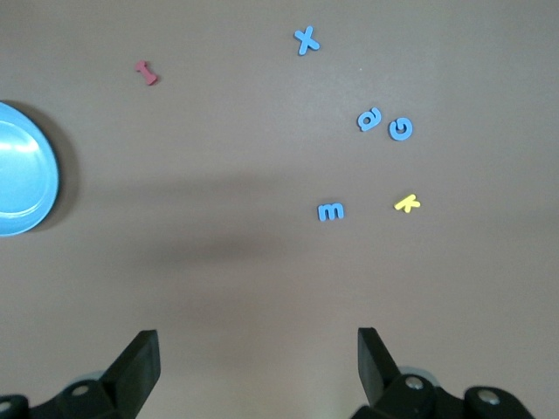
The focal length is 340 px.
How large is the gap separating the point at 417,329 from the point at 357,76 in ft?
1.363

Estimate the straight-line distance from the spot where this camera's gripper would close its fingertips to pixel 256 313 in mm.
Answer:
414

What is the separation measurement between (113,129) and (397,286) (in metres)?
0.502

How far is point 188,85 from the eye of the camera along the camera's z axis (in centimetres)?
48.2

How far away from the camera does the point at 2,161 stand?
0.501 meters

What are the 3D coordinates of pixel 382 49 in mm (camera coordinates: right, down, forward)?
(140, -225, 468)

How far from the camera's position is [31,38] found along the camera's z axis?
18.58 inches

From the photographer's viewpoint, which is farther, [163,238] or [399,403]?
[163,238]

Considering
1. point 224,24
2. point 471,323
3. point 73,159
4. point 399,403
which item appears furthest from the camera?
point 471,323

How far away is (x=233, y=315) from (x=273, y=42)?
42.6 centimetres

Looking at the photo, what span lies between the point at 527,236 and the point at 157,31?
62.8 cm

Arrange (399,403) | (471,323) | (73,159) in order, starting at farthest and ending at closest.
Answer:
(471,323) > (73,159) > (399,403)

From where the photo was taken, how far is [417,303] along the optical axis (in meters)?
0.550

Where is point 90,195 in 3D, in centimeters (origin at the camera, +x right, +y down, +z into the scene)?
(-29.7, -2.3, 52.1)

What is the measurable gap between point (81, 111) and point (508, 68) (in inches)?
24.17

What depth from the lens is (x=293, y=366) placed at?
58.3 cm

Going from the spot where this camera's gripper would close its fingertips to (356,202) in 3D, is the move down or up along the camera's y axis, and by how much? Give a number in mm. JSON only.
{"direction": "up", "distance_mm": 73}

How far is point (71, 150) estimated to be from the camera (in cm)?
50.6

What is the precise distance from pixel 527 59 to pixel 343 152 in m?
0.279

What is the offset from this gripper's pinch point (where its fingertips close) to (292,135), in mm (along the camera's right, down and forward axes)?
(26, -170, 332)

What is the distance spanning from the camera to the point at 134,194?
0.520 meters

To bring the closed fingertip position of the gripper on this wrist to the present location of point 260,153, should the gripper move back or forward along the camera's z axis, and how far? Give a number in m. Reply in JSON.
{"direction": "forward", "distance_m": 0.339}

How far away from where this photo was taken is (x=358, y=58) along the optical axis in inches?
18.56

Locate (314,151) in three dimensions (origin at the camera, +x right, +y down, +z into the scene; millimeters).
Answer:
(49, -88, 501)

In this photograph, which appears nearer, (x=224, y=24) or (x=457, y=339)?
(x=224, y=24)

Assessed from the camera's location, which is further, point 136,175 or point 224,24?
point 136,175

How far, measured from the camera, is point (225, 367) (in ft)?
1.925
